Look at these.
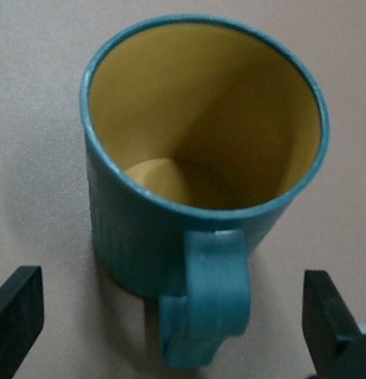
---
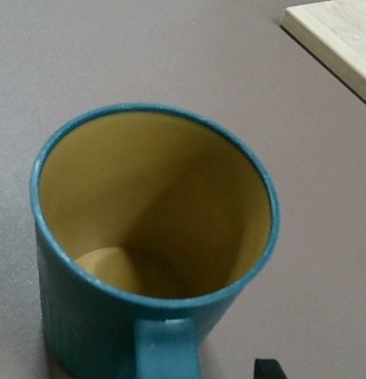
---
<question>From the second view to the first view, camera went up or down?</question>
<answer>down</answer>
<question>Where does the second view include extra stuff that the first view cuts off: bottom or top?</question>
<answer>top</answer>
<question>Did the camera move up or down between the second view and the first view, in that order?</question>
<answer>down</answer>
